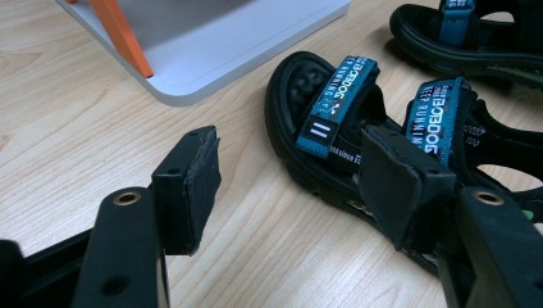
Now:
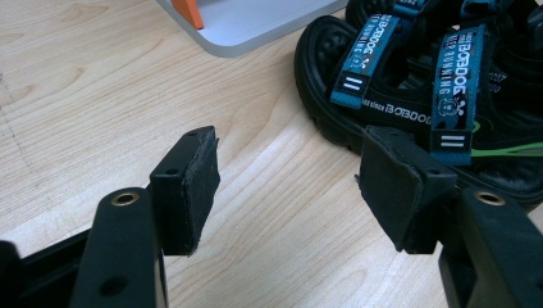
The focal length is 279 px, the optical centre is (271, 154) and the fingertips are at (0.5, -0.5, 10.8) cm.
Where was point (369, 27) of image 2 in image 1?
[343, 68]
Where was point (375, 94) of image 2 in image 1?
[344, 143]
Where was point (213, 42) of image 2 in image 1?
[164, 93]
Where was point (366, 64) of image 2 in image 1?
[336, 110]
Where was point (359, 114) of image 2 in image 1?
[327, 162]
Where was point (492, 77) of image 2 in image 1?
[471, 131]
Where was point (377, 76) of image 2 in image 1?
[346, 124]
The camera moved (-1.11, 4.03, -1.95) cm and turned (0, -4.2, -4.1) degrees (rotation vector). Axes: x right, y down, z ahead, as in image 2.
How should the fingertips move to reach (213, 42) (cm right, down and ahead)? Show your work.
In image 1: (164, 93)
Lens distortion: small
Without the rotation = (164, 93) rotated by (0, 4.2, 4.1) degrees = (191, 88)
Parallax in y = 88 - 42 = 46 px
Pixels from centre = 88 - 154 = -66 px
Depth = (focal length * move down - pixels from centre * move ahead) / parallax = (279 * 4.03 - (-66) * (-1.95)) / 46 = (1124.37 - 128.7) / 46 = 995.67 / 46 = 21.6 cm
Right of the camera = (x - centre x) * depth / focal length = (213 - 271) * 21.6 / 279 = -4.5 cm
Down from the camera = (y - centre y) * depth / focal length = (42 - 154) * 21.6 / 279 = -8.7 cm
From the fingertips = (right, down, depth) - fingertips = (-4.5, -8.7, 21.6) - (0.5, -0.5, 10.8) = (-5.0, -8.2, 10.8) cm
Between the fingers? no
